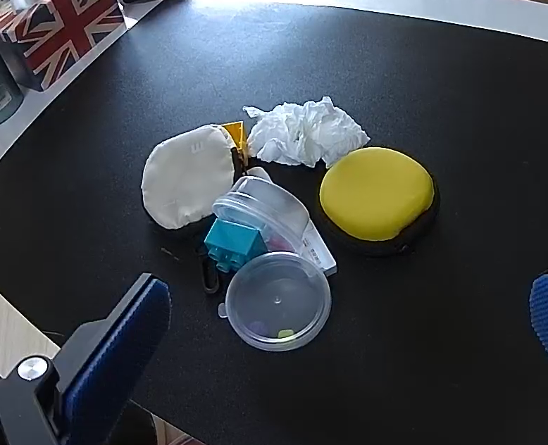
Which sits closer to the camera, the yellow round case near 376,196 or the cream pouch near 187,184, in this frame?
the yellow round case
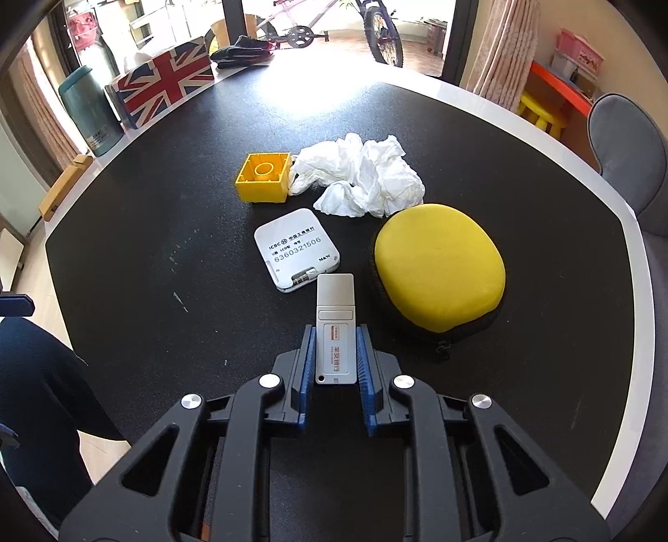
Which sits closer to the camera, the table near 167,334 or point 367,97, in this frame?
the table near 167,334
